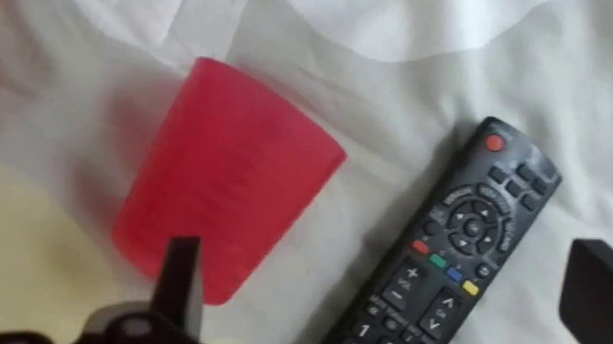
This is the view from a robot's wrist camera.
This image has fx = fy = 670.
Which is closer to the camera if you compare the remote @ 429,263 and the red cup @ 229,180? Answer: the red cup
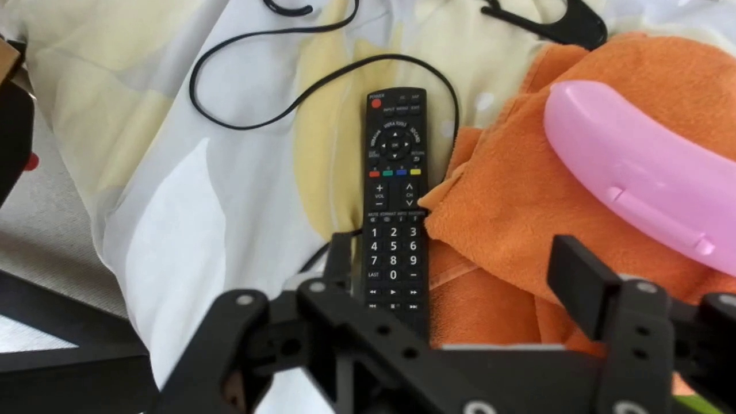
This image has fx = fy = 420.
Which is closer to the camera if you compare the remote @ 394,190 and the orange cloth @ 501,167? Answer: the orange cloth
